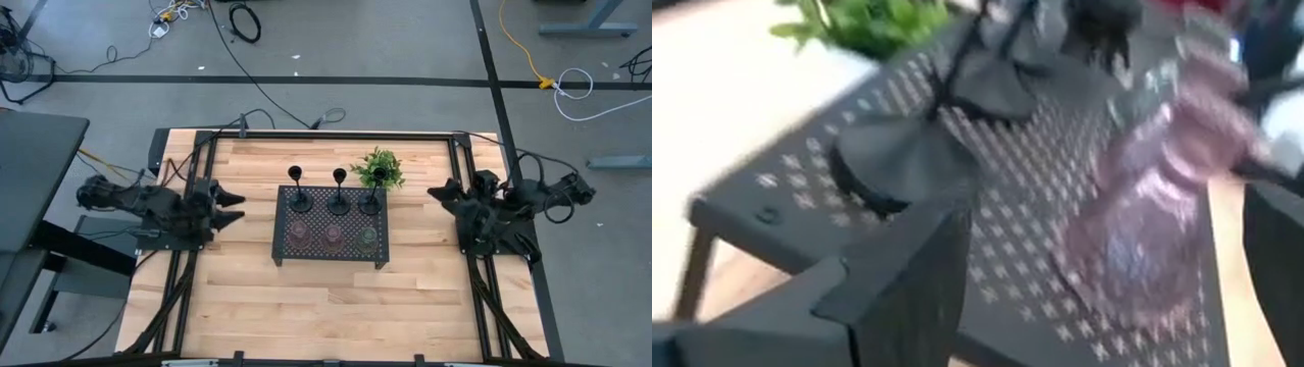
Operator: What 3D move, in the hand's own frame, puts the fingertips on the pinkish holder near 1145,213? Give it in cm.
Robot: 2.7 to the right; 7.4 down; 12.8 forward
